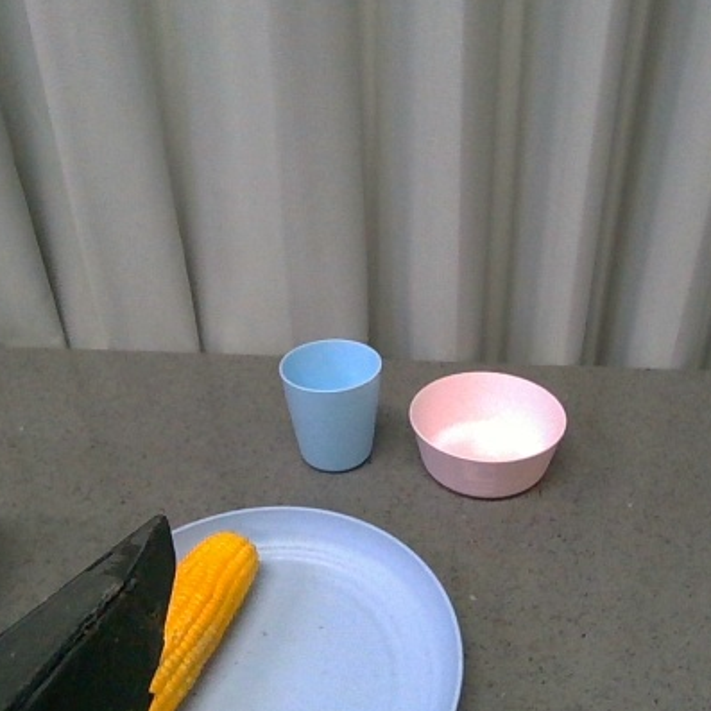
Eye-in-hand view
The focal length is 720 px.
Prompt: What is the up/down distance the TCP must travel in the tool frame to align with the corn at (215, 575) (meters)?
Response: down 0.236

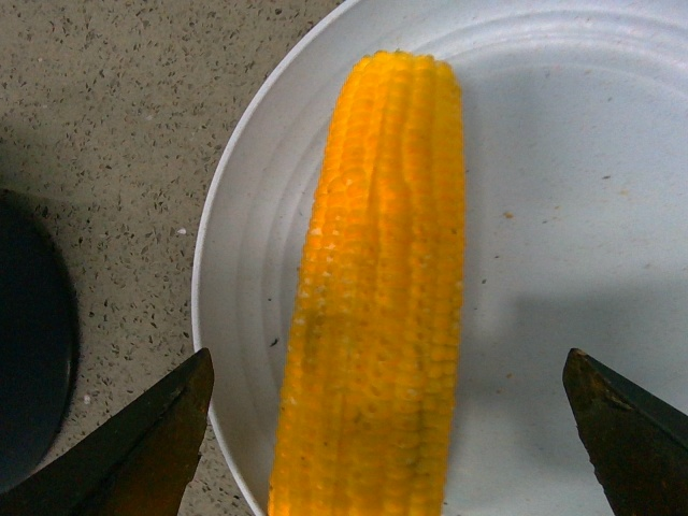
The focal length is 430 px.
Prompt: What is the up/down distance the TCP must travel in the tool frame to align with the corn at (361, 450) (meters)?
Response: down 0.024

